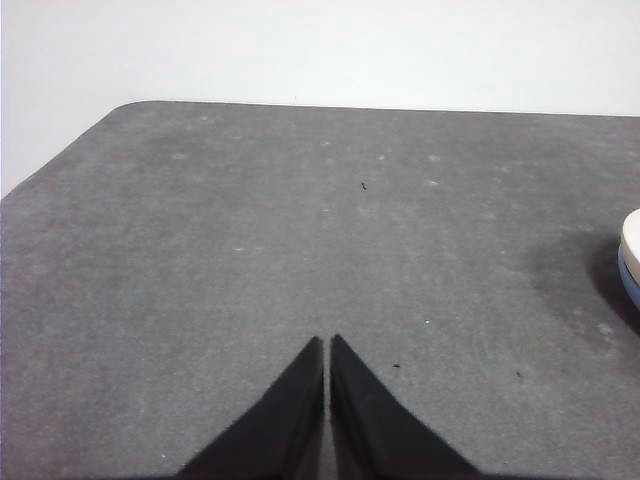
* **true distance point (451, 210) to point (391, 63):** 32 cm
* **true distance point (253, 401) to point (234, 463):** 19 cm
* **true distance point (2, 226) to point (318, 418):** 39 cm
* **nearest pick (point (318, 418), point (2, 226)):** point (318, 418)
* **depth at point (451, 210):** 44 cm
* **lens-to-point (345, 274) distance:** 35 cm
